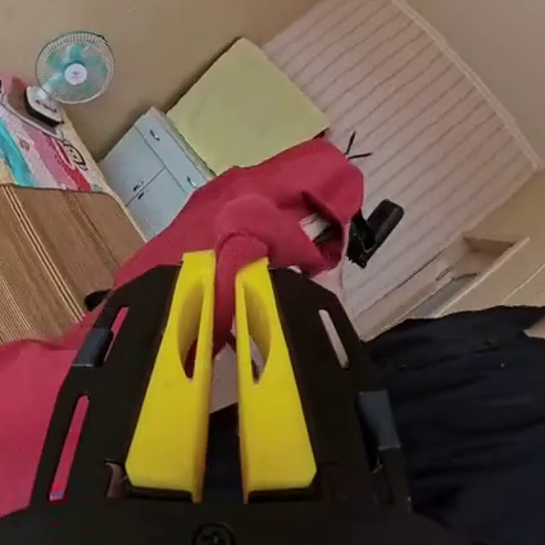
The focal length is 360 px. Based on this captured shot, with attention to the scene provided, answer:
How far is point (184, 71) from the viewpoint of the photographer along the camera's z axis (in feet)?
7.560

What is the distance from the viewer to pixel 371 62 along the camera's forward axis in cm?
259.1

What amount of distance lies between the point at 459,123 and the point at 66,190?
2810 mm

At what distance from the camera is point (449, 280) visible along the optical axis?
8.071 feet

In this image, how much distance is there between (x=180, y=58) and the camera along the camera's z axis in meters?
2.157

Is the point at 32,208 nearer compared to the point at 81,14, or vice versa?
the point at 32,208

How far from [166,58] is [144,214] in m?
1.088

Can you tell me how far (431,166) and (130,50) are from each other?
2295 mm

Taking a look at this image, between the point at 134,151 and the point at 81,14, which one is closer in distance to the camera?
the point at 81,14

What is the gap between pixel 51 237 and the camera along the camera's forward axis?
0.961 m

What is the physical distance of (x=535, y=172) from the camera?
249.6cm

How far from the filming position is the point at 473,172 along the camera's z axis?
8.511 feet

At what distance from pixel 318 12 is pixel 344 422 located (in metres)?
3.375

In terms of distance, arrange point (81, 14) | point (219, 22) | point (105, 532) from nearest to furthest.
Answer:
1. point (105, 532)
2. point (81, 14)
3. point (219, 22)

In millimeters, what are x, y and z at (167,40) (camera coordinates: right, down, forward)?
(-631, -1457, 1918)

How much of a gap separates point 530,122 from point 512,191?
0.579 meters

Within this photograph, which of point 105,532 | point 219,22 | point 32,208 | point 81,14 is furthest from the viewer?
point 219,22

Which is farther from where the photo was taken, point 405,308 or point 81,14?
point 405,308

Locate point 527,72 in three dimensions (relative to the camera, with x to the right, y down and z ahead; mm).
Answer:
(1843, -1364, 1965)

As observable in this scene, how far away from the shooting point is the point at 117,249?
49.01 inches

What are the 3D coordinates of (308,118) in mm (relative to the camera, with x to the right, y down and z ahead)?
(265, -1062, 2378)

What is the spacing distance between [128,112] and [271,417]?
8.698 feet

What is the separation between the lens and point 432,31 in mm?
2473
